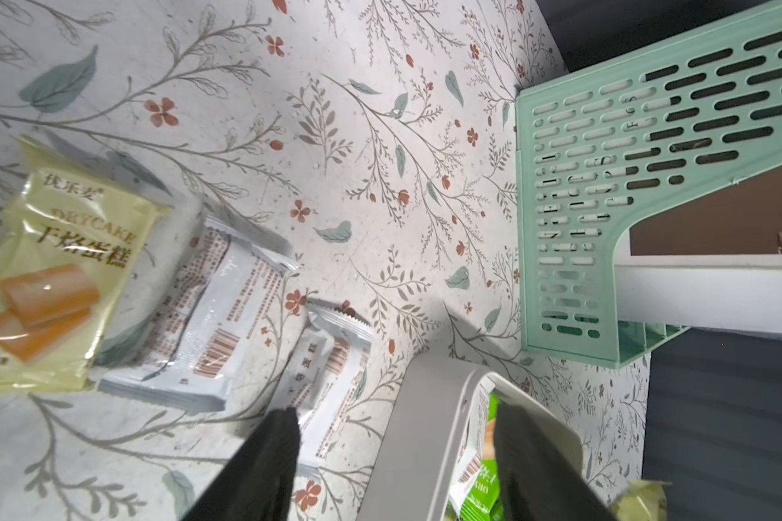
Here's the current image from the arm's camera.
Should a rope on the yellow packet located at x=16, y=336 be pulled rightwards to centre it in the frame?
(A) yes (B) no
(A) yes
Calling sorted(objects, key=lambda o: o.y) on pixel coordinates with y pointing down, which is last, the yellow packet located at x=16, y=336 or the green packet located at x=481, y=499?
(A) the green packet (B) the yellow packet
(A) the green packet
If the gripper moved sideways into the green packet located at x=481, y=499, which side of the gripper, left or right, would trail behind the contact, as the camera sees it?
(A) right (B) left
(B) left
If the green packet located at x=481, y=499 and the yellow packet located at x=16, y=336 were towed in a line straight toward the camera, would the yellow packet located at x=16, y=336 be in front?
(A) yes (B) no
(A) yes
If this photo were turned upside down, which would then appear lower in it: the green packet located at x=481, y=499 or the yellow packet located at x=16, y=336?
(A) the green packet (B) the yellow packet
(B) the yellow packet
If the green packet located at x=481, y=499 tows the yellow packet located at x=16, y=336 behind it, which way is the pair heading in the image, right or left?
(A) left (B) right
(B) right
